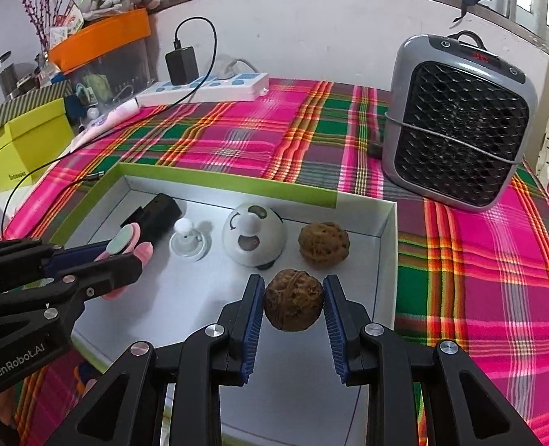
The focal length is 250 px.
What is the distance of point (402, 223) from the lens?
0.172 meters

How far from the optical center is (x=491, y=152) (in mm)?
122

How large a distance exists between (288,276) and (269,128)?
21.2 cm

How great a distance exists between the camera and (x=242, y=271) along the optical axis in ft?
0.518

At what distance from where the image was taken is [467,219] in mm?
166

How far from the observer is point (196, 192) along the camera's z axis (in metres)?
0.192

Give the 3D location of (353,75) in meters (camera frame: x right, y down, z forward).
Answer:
(0.149, -0.287, 0.410)

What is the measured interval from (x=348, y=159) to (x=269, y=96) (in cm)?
19.9

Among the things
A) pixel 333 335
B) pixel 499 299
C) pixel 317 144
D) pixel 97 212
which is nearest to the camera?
pixel 333 335

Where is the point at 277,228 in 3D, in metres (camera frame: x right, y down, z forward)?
(0.002, 0.003, 0.158)

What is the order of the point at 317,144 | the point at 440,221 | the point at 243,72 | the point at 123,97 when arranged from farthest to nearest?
the point at 123,97, the point at 243,72, the point at 317,144, the point at 440,221

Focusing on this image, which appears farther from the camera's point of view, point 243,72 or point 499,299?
point 243,72

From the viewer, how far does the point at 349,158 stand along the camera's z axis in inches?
9.02

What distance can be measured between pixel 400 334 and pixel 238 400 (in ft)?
0.315

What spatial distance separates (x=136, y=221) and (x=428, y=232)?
0.218m

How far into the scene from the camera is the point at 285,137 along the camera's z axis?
0.263 meters

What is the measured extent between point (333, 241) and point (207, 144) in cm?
19.4

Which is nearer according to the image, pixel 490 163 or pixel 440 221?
pixel 490 163

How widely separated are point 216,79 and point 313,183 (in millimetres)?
294

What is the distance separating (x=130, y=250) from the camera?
13.2cm

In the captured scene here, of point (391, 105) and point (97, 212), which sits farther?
point (97, 212)

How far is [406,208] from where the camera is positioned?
181 millimetres

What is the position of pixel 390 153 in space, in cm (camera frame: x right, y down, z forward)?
(9.0, -5.4, 17.7)
